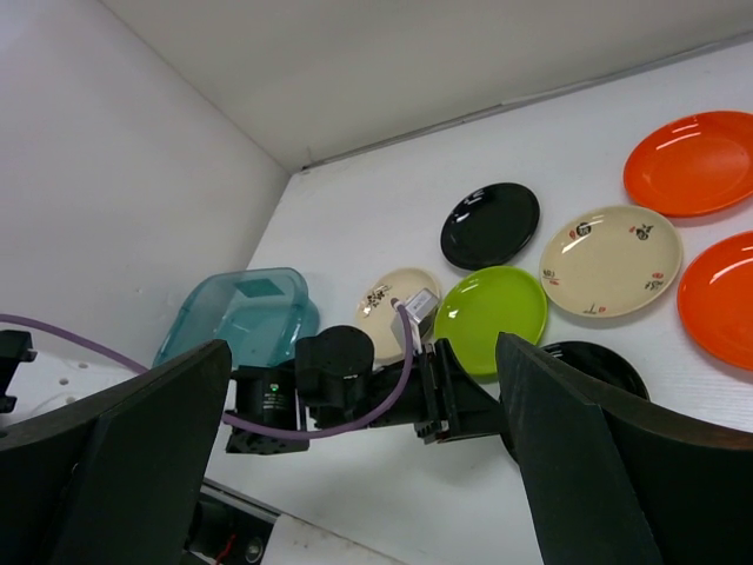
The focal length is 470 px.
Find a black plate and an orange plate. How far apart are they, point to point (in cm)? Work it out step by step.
Black plate: pixel (492, 224), depth ≈ 67.0 cm
Orange plate: pixel (691, 170), depth ≈ 53.0 cm
Offset in the image plane ≈ 20.2 cm
Depth offset = 67.0 − 53.0 = 14.0 cm
Total distance = √(offset in the image plane² + depth offset²) = √(20.2² + 14.0²) = 24.6 cm
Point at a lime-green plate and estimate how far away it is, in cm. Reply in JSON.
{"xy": [498, 299], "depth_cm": 59.7}
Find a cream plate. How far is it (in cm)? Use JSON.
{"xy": [615, 258], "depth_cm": 53.5}
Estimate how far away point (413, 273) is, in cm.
70.5
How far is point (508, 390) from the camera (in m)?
0.135
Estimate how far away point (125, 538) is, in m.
0.088
